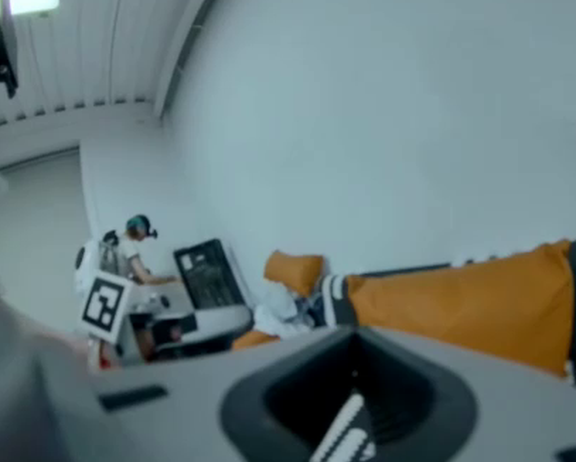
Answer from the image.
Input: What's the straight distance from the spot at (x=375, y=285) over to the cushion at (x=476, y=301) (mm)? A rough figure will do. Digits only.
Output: 236
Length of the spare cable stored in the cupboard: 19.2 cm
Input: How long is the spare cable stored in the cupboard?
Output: 19.2 cm
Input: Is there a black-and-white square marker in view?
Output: Yes, on the left.
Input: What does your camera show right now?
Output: A room with pale walls, where a person wearing headgear works at a cluttered surface in the background, orange cushion-like items lie along the wall, and a grey surface with a dark recess fills the foreground.
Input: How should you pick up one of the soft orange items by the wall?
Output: Grip it firmly around a thick fold of fabric and lift it slowly.
